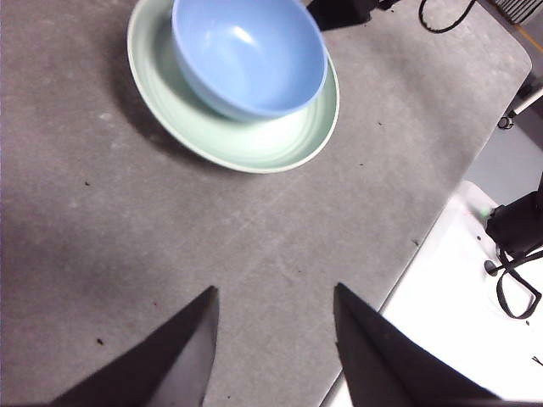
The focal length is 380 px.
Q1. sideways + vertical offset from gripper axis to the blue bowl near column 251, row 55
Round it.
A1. left: 3 centimetres / up: 8 centimetres

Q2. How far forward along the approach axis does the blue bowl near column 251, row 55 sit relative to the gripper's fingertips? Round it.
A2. 34 centimetres

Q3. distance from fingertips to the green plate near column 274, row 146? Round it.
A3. 29 centimetres

